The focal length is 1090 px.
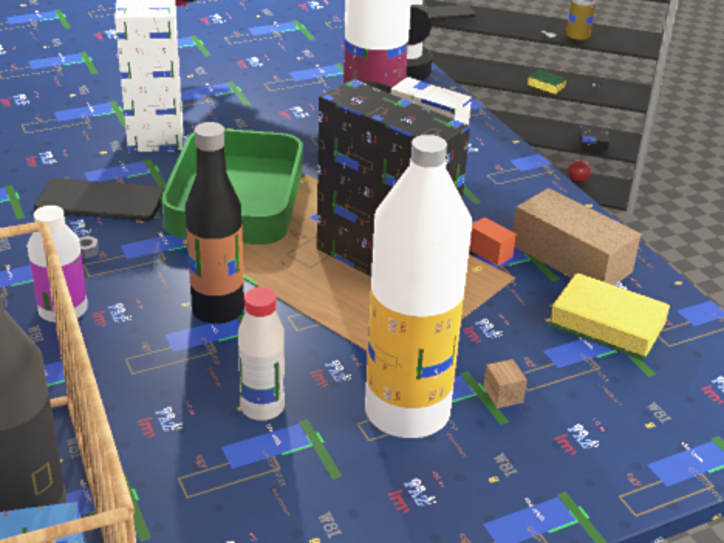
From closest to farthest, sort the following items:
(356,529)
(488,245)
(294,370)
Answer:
1. (356,529)
2. (294,370)
3. (488,245)

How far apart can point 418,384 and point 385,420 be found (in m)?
0.062

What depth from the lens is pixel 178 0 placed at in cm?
163.4

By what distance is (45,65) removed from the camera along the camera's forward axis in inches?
68.15

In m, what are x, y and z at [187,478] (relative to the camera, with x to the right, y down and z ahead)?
(-0.165, 0.196, 1.032)

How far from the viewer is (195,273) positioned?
3.897ft

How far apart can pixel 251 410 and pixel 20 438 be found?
0.887 feet

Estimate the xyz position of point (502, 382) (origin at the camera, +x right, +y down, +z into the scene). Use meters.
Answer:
(0.143, 0.114, 1.111)

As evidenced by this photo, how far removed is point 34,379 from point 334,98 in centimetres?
50.4

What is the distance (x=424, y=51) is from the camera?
1.745 meters

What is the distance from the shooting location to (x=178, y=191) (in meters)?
1.423

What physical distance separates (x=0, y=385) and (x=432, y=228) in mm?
378

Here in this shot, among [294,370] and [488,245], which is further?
[488,245]

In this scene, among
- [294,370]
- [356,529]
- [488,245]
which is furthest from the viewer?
[488,245]

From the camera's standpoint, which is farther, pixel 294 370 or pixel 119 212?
pixel 119 212

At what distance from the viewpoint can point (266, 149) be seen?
1504 millimetres

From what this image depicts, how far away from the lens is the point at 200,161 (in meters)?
1.118

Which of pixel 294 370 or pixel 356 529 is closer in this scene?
pixel 356 529

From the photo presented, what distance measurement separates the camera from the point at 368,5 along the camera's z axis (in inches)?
56.14

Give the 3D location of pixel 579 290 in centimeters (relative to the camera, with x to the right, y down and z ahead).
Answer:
(24.9, 2.1, 124.3)

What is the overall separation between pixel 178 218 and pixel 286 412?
34.0 cm

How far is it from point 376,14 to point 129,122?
37.1cm

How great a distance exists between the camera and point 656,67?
2797 mm
